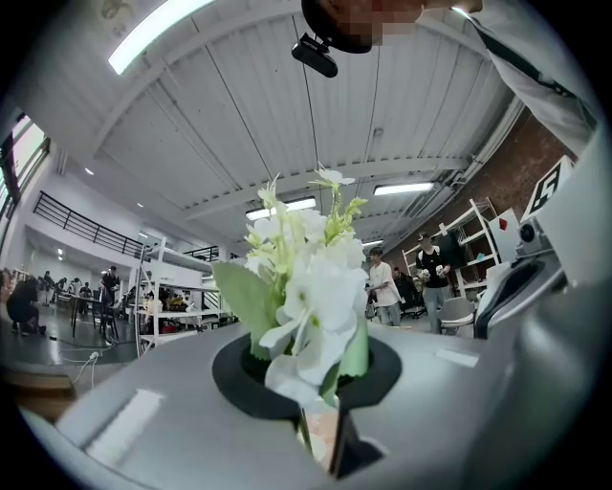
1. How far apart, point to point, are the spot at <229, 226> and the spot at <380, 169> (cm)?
Approx. 338.0 cm
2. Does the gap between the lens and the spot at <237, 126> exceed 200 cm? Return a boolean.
False
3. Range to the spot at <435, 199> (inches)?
Approx. 114.4 in
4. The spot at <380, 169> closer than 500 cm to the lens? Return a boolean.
True
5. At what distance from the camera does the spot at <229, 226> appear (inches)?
Approx. 129.6 in
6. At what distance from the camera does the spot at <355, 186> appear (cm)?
Approx. 255.4 cm
